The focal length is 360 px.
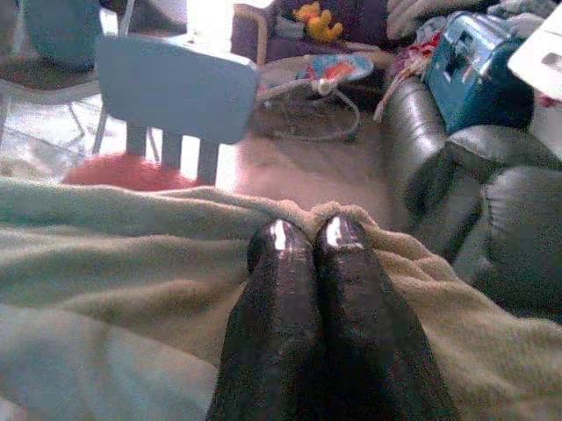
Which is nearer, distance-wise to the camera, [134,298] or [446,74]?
[134,298]

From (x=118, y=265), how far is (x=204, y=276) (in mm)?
24

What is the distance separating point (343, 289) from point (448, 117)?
1.073m

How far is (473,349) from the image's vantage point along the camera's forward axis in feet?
0.259

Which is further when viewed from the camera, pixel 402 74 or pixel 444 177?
pixel 402 74

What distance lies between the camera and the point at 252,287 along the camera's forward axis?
0.069 meters

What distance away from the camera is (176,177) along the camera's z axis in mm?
797

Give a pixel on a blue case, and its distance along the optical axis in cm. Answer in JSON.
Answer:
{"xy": [474, 61], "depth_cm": 92.4}

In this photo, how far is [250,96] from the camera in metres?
0.723

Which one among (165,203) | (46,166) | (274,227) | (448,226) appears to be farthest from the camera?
(46,166)

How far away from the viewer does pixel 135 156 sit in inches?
32.57

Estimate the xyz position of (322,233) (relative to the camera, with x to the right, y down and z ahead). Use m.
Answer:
(0.010, 0.006, 0.091)

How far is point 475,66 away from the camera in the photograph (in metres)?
0.910

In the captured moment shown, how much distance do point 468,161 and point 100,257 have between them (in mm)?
832

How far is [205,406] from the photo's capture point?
69 mm

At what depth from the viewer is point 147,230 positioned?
4.42 inches

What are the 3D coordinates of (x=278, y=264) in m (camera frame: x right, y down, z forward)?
(-0.001, 0.011, 0.071)
